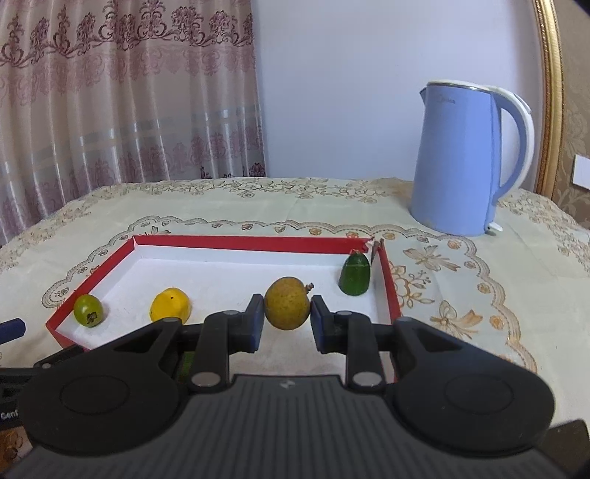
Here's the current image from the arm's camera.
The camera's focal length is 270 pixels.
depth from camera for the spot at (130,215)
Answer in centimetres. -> 50.3cm.
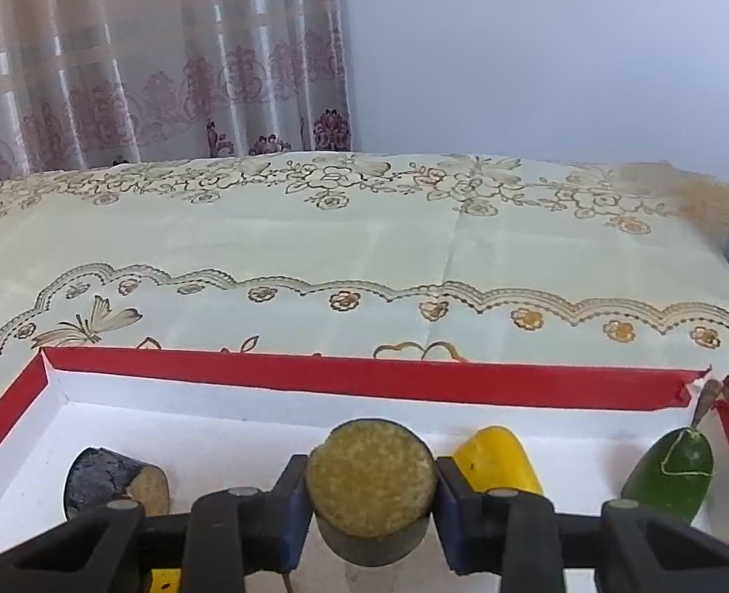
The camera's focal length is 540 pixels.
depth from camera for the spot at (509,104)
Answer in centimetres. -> 104.7cm.
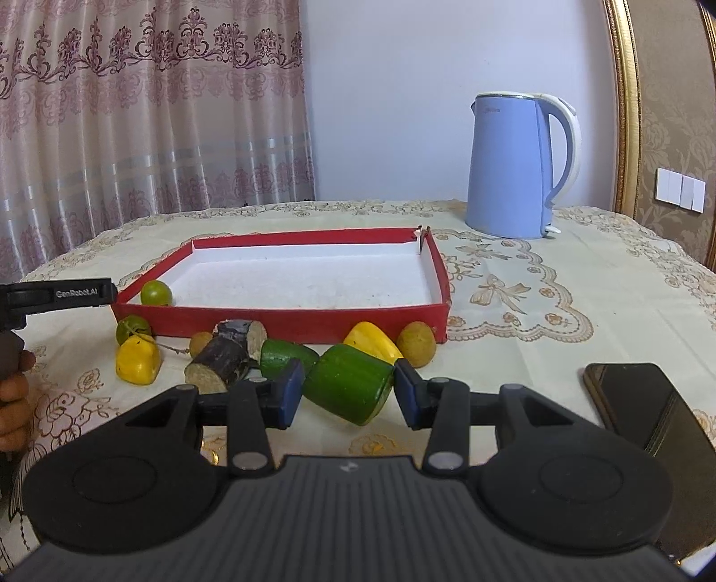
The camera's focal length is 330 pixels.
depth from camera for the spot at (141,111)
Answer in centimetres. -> 82.3cm.
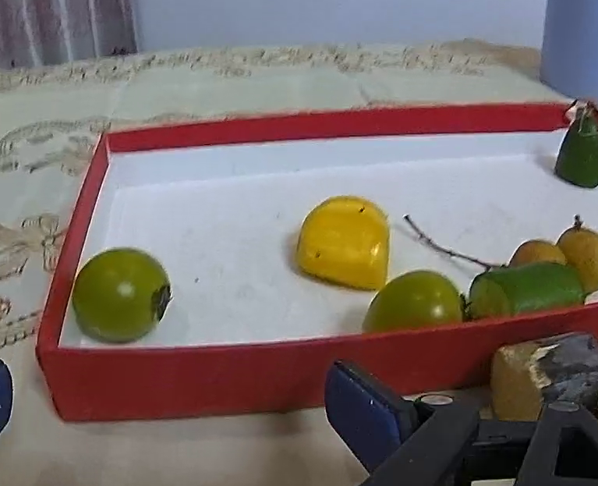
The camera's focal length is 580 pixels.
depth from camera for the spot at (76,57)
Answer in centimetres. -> 120.4cm.
